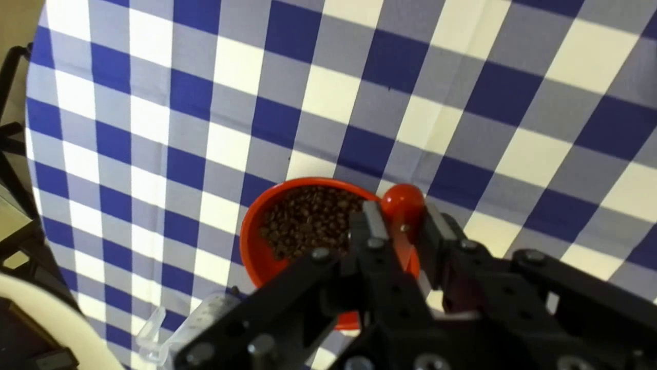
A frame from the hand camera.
The distance from the camera to the spot at pixel (379, 172) is 35.5 cm.
Taking depth into account, the spot at pixel (71, 350) and the spot at pixel (20, 96) are 106.4 cm apart.
The spot at pixel (208, 200) has a depth from the camera of 41.9 cm.
The spot at pixel (97, 31) and the spot at pixel (31, 148) differ in depth, and the closer of them is the spot at pixel (97, 31).
In terms of distance to the camera, between the spot at pixel (20, 96) and the spot at pixel (71, 350) the larger belongs to the spot at pixel (20, 96).
As the crow flies, the spot at pixel (530, 193) to the spot at pixel (97, 31) is 42.9 cm.
Taking depth into account, the spot at pixel (379, 172) and the spot at pixel (208, 200) are 19.5 cm apart.
The camera sees the spot at pixel (530, 193) at a depth of 32.9 cm.
